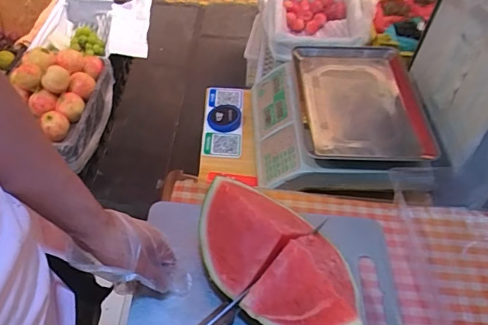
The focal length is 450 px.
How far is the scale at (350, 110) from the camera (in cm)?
90.2
